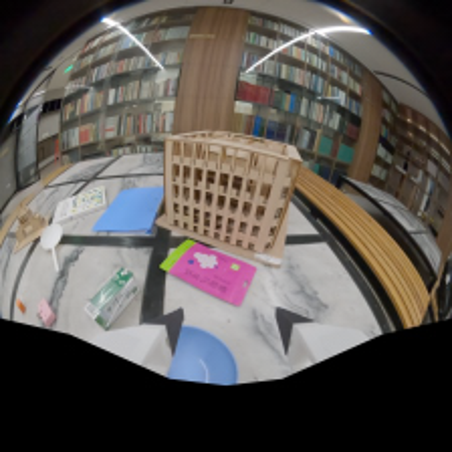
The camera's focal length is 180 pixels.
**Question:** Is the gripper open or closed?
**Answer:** Open

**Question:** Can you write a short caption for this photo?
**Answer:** A model building and assorted small items sit on a marble-look table in front of tall bookshelves.

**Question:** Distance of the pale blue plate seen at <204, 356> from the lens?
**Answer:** approx. 22.1 cm

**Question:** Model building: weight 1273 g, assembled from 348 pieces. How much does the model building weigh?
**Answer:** The model building weighs 1273 g.

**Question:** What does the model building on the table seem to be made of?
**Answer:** Wood

